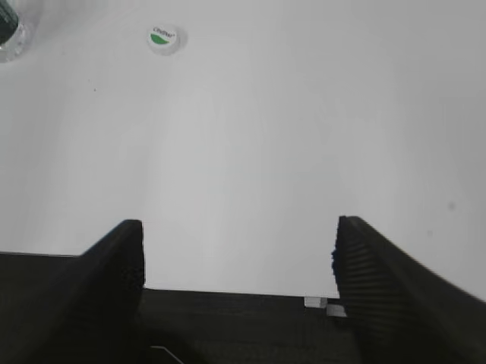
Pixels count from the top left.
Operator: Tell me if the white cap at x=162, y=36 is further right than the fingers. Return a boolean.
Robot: false
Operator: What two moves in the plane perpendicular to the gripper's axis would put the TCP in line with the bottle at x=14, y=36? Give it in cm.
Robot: left by 21.8 and up by 3.9
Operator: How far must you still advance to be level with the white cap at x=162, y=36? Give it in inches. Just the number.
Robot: 13.1
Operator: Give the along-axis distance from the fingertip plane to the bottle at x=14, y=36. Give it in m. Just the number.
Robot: 0.298
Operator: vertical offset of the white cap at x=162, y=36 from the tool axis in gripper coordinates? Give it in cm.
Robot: up by 3.6
